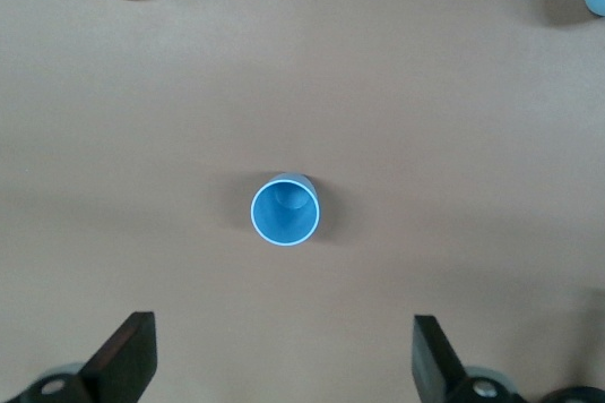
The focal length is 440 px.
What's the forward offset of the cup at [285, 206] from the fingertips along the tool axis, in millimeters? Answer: about 440 millimeters
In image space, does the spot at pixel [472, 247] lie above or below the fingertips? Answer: above
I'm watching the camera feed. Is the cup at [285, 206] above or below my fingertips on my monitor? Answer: above
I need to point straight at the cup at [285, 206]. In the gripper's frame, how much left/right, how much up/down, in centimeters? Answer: 2.9 centimeters to the left, 4.8 centimeters down
